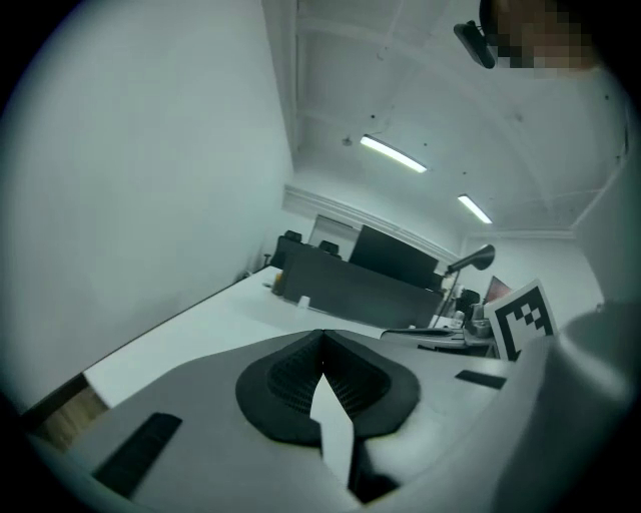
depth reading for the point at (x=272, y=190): 2.45 m
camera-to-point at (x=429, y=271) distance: 0.86 m
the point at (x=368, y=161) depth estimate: 3.10 m
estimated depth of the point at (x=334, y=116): 2.12 m
